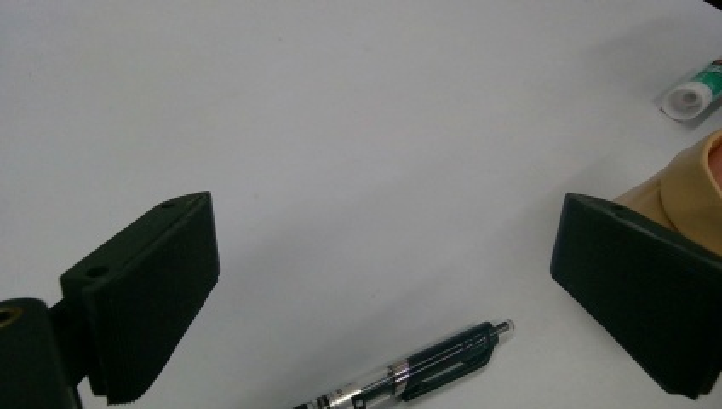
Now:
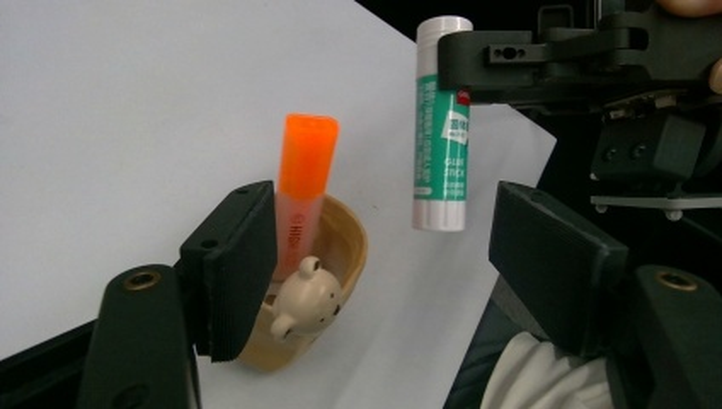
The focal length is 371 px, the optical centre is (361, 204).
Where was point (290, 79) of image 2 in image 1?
[607, 50]
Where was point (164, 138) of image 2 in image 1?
[495, 87]
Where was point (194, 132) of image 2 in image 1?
[522, 85]
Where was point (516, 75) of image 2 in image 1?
moved
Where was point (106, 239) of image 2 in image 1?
[458, 166]
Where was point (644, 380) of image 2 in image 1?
on the gripper
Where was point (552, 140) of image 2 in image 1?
out of view
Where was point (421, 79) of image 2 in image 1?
moved
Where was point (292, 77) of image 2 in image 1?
[608, 49]
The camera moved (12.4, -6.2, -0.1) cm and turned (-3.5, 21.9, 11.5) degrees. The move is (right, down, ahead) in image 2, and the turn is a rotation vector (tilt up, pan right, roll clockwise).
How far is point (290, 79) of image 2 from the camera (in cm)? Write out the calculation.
In image 1: (607, 50)
Lens distortion: small
With the camera's turn undone = (607, 50) rotated by (3.5, -21.9, -11.5) degrees = (410, 18)
Disparity in x = 410 − 290 = 120 px
Pixels from centre = 410 − 361 = 49 px
Depth = (focal length × move right − pixels from centre × move ahead) ÷ disparity = (371 × 12.4 − 49 × (-0.1)) ÷ 120 = (4600.4 − (-4.9)) ÷ 120 = 4605.3 ÷ 120 = 38.4 cm
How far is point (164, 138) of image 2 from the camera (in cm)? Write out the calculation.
In image 1: (495, 87)
Lens distortion: small
With the camera's turn undone = (495, 87) rotated by (3.5, -21.9, -11.5) degrees = (323, 58)
Disparity in x = 323 − 164 = 159 px
Pixels from centre = 323 − 361 = -38 px
Depth = (focal length × move right − pixels from centre × move ahead) ÷ disparity = (371 × 12.4 − (-38) × (-0.1)) ÷ 159 = (4600.4 − 3.8) ÷ 159 = 4596.6 ÷ 159 = 28.9 cm
